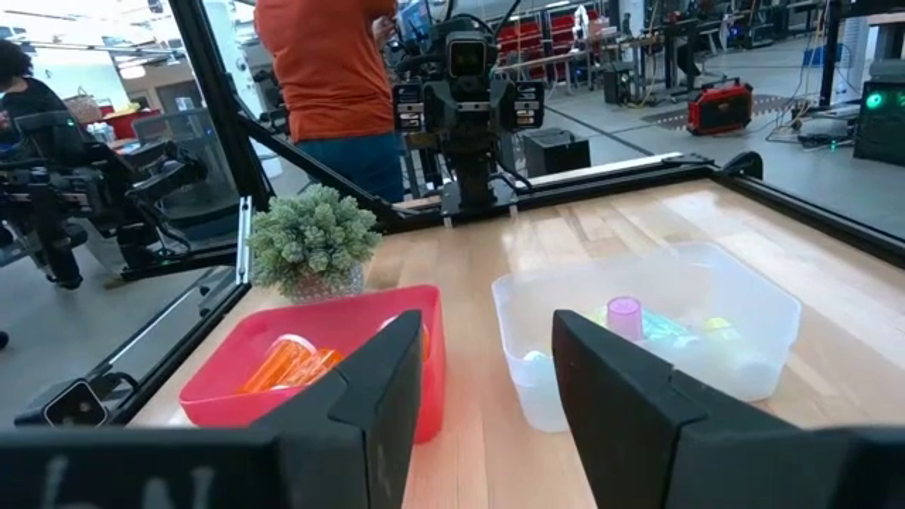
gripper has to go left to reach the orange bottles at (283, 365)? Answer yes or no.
yes
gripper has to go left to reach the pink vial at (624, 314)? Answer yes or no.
no
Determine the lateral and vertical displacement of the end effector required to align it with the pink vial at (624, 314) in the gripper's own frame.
right: 10.9 centimeters, then down: 9.4 centimeters
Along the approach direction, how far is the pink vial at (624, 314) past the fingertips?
18.5 centimeters
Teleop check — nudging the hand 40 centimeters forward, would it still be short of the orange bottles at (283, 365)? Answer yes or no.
no
